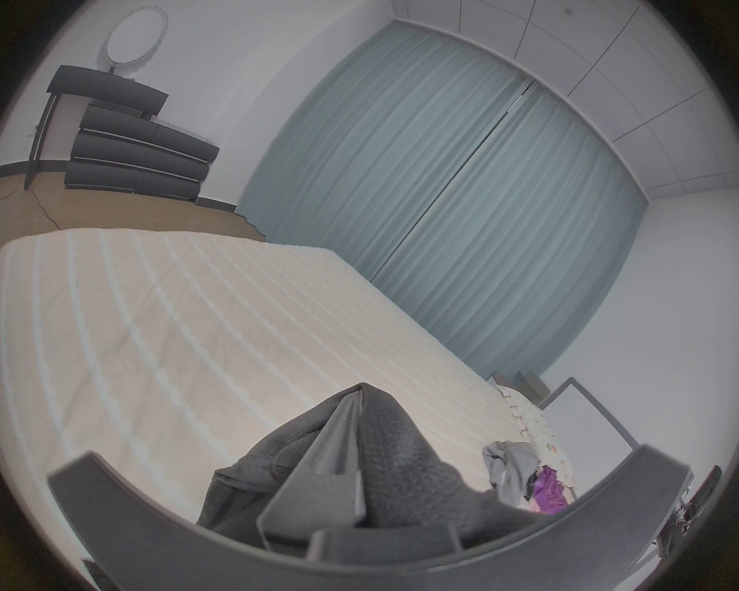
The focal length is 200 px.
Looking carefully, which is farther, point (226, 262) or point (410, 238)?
point (410, 238)

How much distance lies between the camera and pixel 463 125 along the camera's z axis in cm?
116.2

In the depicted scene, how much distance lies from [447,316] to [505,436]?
0.940m

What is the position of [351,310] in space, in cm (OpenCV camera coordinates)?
(-6.2, 5.6, 73.0)

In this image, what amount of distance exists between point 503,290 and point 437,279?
0.525m

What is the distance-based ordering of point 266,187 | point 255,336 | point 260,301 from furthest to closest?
point 266,187
point 260,301
point 255,336

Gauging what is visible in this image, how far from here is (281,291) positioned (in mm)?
522

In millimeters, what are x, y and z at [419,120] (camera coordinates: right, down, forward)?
(402, -1385, 1234)

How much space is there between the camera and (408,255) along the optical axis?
4.761 feet

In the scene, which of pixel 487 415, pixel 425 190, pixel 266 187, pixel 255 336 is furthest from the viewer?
pixel 266 187

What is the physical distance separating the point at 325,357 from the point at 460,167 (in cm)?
156.3

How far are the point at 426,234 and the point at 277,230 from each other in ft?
4.280

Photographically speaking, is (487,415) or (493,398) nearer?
(487,415)

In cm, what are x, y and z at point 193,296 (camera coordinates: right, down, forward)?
(-33.0, 0.2, 29.8)

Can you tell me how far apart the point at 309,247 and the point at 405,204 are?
807mm

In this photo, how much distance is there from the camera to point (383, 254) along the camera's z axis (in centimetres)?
149.4

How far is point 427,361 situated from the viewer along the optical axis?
795 millimetres

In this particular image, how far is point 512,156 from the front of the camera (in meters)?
1.120

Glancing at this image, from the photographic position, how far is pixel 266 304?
43.8cm

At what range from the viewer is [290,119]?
1473 millimetres

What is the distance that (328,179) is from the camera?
149.2cm

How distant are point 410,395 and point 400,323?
19.54 inches

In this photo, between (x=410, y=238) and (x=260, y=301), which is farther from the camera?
(x=410, y=238)
